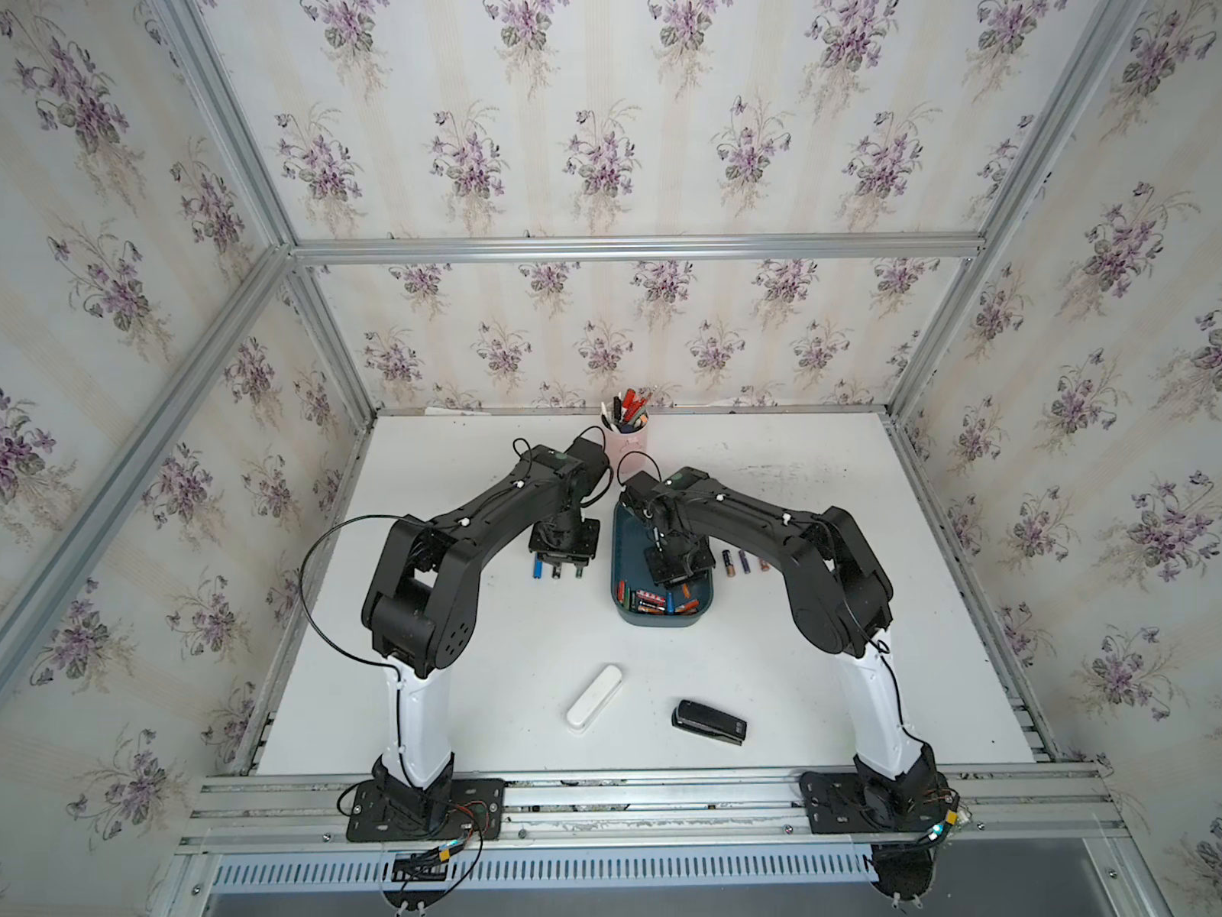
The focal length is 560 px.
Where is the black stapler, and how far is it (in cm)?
(688, 714), 79.1 cm
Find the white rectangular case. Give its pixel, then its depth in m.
(582, 711), 0.796 m
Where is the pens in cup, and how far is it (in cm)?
(628, 414), 108.6 cm
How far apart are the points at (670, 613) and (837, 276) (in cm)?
69.2
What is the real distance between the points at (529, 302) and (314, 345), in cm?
42.5
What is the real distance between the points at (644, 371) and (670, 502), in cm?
54.3
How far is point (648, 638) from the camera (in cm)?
91.8
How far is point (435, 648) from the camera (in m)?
0.511
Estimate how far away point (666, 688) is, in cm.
85.4
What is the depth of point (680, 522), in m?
0.725
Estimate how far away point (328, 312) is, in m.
1.054
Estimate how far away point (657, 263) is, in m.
1.027
